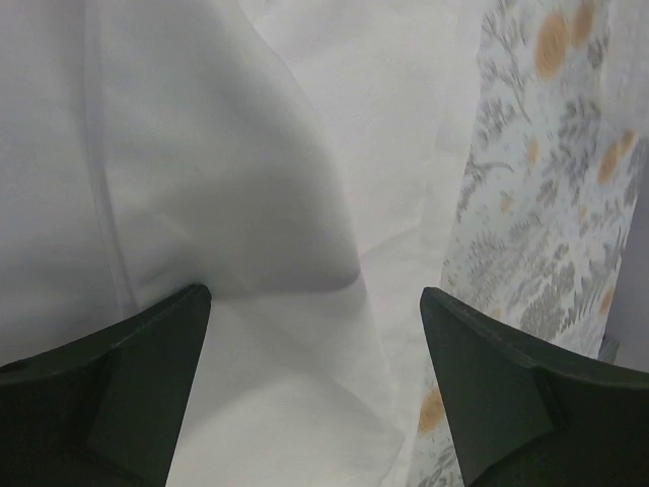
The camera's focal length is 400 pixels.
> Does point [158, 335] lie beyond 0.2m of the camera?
No.
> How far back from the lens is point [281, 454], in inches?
About 8.2in.
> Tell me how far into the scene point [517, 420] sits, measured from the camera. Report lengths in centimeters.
About 7.9cm.
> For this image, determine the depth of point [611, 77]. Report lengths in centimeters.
About 29.6cm.
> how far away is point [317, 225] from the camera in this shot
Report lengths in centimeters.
About 16.7cm.
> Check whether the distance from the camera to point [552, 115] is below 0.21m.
No.
